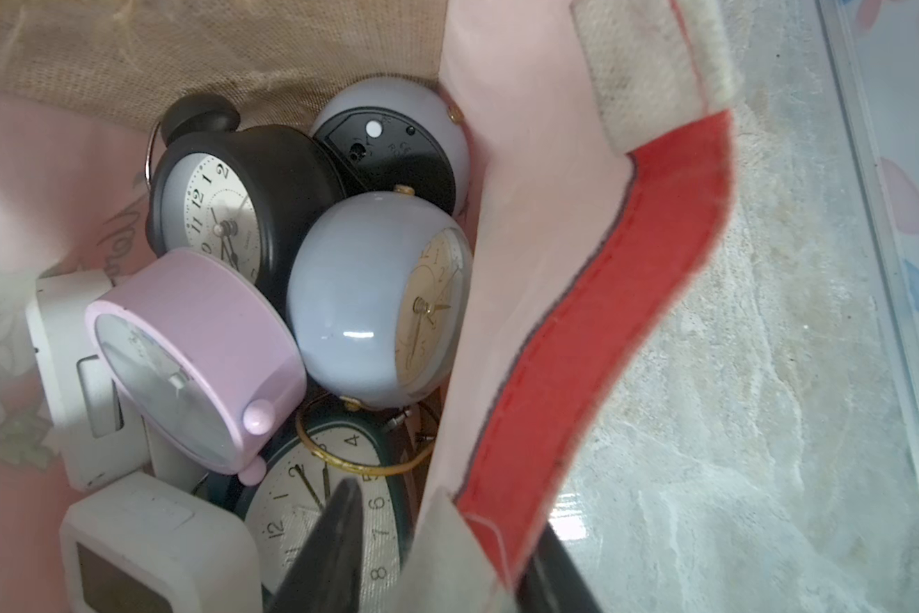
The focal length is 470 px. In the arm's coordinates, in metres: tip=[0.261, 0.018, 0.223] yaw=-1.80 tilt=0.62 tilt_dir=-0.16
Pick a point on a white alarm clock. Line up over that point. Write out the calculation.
White alarm clock: at (161, 568)
Going straight down, the gripper lands at: (450, 505)
Gap right in the image ≈ -0.110 m
Gap up in the image ≈ -0.050 m
Image right, in the arm's axes = (cos(yaw), sin(yaw)) = (cos(-1.80), sin(-1.80)) = (-0.227, -0.974)
Image up, in the arm's axes = (-sin(yaw), cos(yaw)) = (0.974, -0.227)
Move = gap right · image right + gap up · image up = -0.110 · (-0.227, -0.974) + (-0.050) · (0.974, -0.227) = (-0.024, 0.118) m
Target = tip + move = (0.261, 0.018) + (-0.024, 0.118) = (0.237, 0.136) m
Distance to move = √((-0.024)² + 0.118²) = 0.120 m
Already lined up (within 0.02 m)? 0.120 ≥ 0.02, so no
